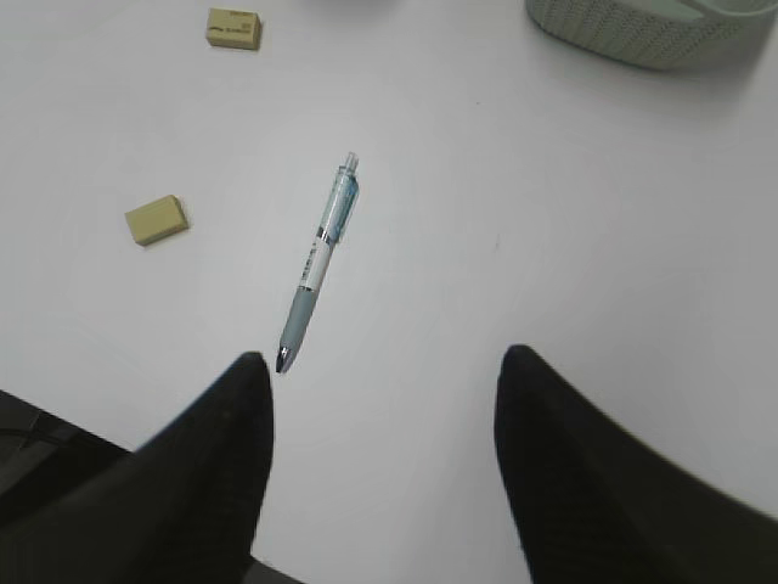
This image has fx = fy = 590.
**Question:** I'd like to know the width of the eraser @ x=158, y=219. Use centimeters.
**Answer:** ~3.3 centimeters.

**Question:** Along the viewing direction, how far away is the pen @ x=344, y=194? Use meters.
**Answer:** ~0.379 meters.

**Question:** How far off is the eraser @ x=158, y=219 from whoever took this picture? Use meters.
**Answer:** ~0.375 meters.

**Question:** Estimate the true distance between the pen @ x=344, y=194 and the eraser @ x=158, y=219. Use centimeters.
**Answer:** ~11.7 centimeters.

